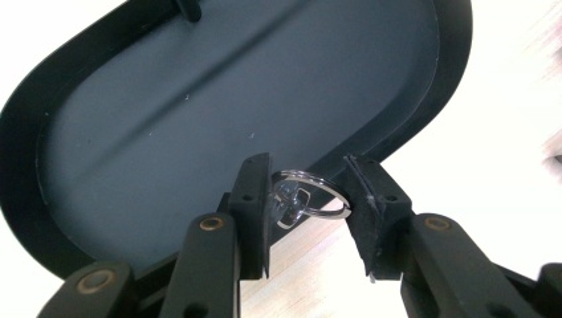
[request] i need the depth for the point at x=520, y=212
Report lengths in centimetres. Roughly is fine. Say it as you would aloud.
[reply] Twenty-three centimetres
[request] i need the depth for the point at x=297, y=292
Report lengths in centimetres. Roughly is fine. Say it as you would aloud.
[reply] Twenty centimetres
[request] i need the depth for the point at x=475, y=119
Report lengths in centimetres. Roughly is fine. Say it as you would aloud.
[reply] Twenty-two centimetres
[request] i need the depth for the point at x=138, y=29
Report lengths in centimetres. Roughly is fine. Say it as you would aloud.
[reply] Eighteen centimetres
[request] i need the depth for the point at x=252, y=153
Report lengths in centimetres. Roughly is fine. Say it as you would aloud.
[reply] Nineteen centimetres
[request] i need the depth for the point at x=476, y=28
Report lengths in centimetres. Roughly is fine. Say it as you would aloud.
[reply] Twenty-one centimetres
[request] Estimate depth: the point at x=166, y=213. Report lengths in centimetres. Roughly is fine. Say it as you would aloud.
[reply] Nineteen centimetres
